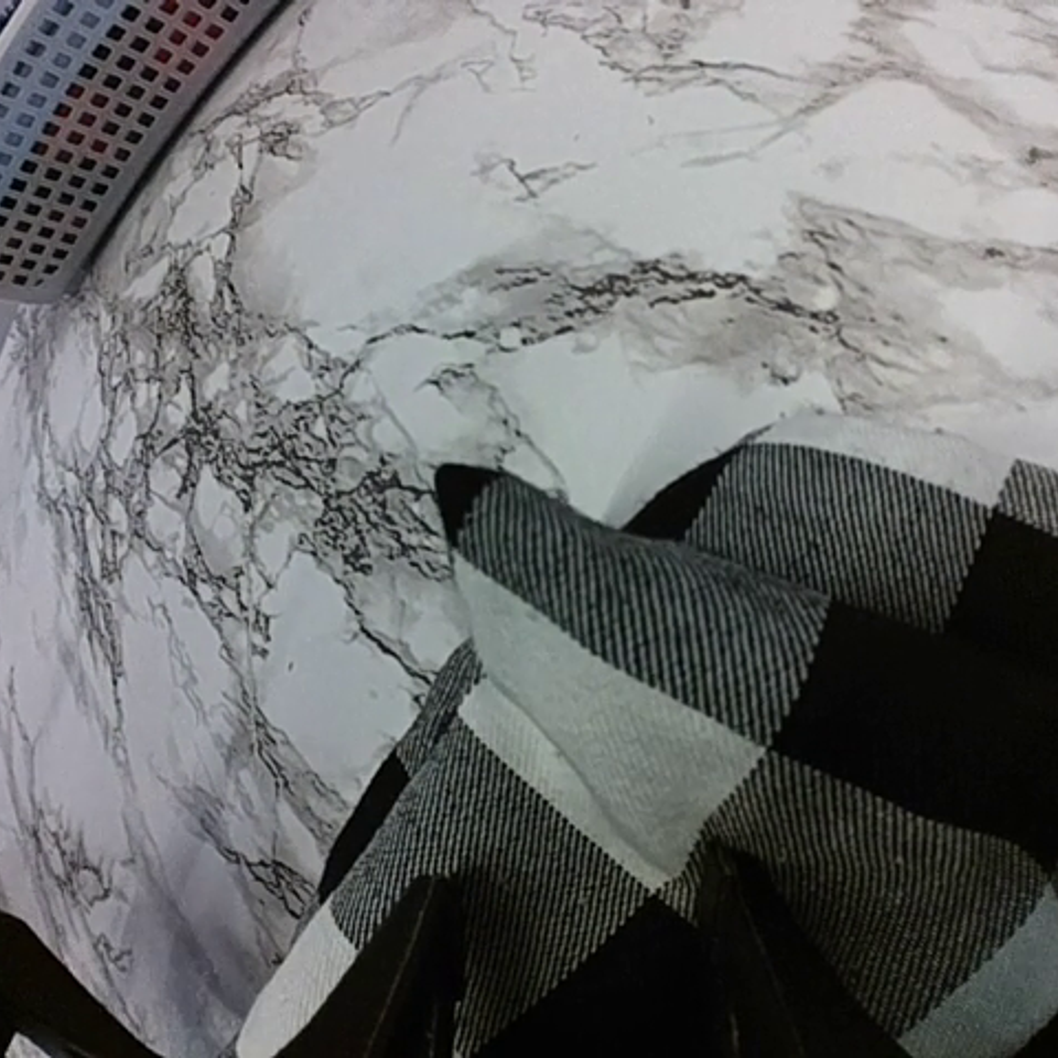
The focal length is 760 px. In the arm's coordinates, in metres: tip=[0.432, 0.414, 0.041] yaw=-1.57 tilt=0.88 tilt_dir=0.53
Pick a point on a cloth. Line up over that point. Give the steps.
Cloth: at (904, 666)
Spot straight below the gripper: (574, 908)
Offset right in the image ≈ 0.044 m
Offset up in the image ≈ 0.030 m
Image right, in the arm's axes = (cos(yaw), sin(yaw)) = (cos(-1.57), sin(-1.57)) = (0.001, -1.000)
Image up, in the arm's axes = (-sin(yaw), cos(yaw)) = (1.000, 0.001)
Move = offset right × image right + offset up × image up = 0.044 × (0.001, -1.000) + 0.030 × (1.000, 0.001) = (0.030, -0.044) m
New position = tip + move = (0.432, 0.414) + (0.030, -0.044) = (0.462, 0.370) m
Length of the move = √(0.030² + (-0.044)²) = 0.053 m
Already lined up (within 0.02 m)? 0.053 ≥ 0.02, so no
